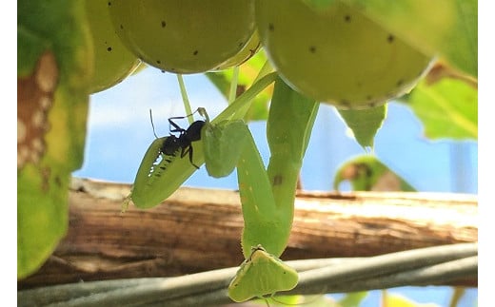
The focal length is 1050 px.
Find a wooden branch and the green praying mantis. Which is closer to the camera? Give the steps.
Wooden branch: pixel (220, 232), depth ≈ 18.9 cm
Green praying mantis: pixel (250, 175), depth ≈ 13.8 cm
Compare the depths: 13.8 < 18.9
Closer: green praying mantis
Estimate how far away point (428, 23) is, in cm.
8.7
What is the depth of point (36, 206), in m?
0.10
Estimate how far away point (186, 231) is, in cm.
18.9
